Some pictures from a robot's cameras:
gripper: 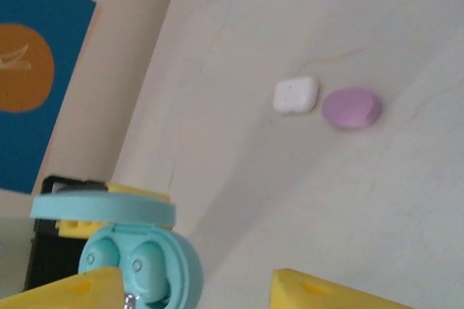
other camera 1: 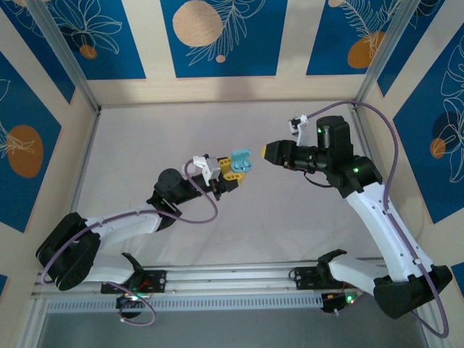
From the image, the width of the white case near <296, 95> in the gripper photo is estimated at 2.1in.
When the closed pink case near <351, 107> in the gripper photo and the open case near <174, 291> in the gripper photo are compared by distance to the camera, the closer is the open case.
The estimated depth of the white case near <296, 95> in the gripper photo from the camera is 18.6in.
